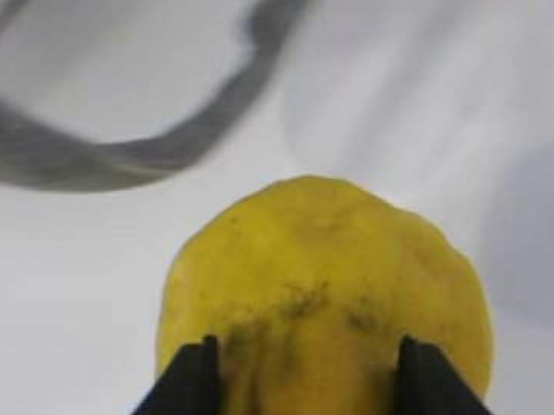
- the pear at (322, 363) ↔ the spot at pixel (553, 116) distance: 20 centimetres.
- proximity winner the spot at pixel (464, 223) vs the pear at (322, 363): The pear at (322, 363).
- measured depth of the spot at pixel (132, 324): 26 centimetres.
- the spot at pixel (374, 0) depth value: 27 centimetres.
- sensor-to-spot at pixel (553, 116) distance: 27 centimetres.
